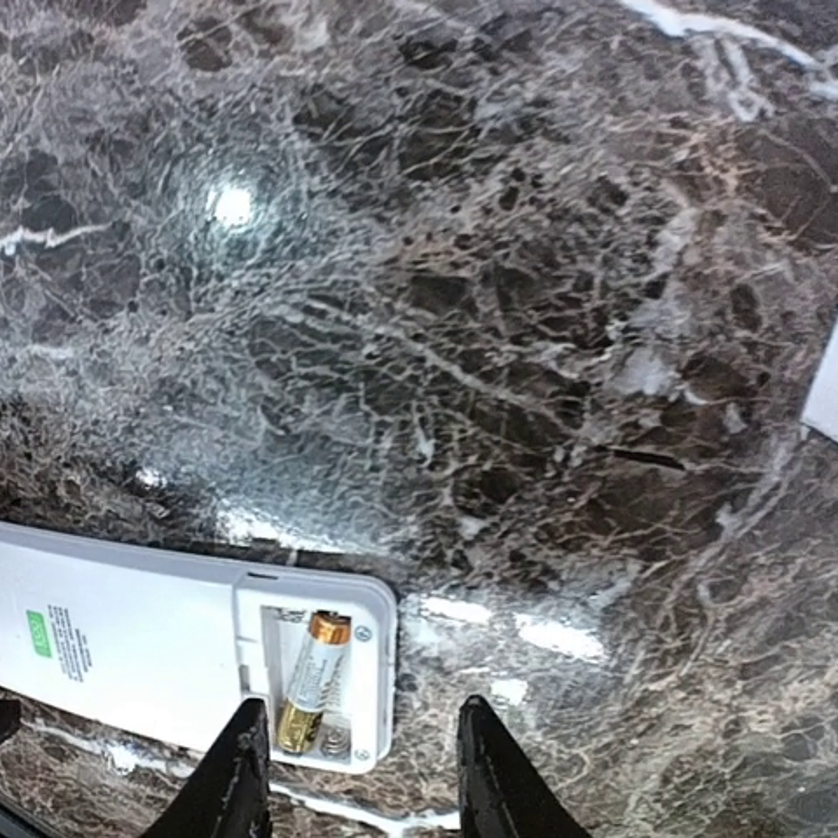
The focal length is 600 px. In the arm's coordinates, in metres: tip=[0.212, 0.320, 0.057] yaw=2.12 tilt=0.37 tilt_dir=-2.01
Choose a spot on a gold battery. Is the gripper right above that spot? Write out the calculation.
Gold battery: at (329, 629)
Going straight down, the gripper lands at: (399, 622)
Gap right in the image ≈ -0.015 m
Gap up in the image ≈ 0.001 m
Image right, in the arm's axes = (cos(yaw), sin(yaw)) = (cos(2.12), sin(2.12)) = (-0.522, 0.853)
Image up, in the arm's axes = (-sin(yaw), cos(yaw)) = (-0.853, -0.522)
Move = gap right × image right + gap up × image up = -0.015 × (-0.522, 0.853) + 0.001 × (-0.853, -0.522) = (0.007, -0.013) m
New position = tip + move = (0.212, 0.320) + (0.007, -0.013) = (0.219, 0.307) m
Distance to move = √(0.007² + (-0.013)²) = 0.015 m
Lined up (within 0.02 m)? 0.015 < 0.02, so yes
